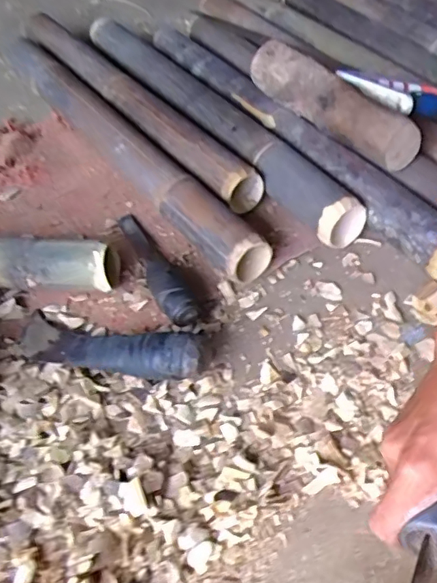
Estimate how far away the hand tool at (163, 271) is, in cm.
59.9
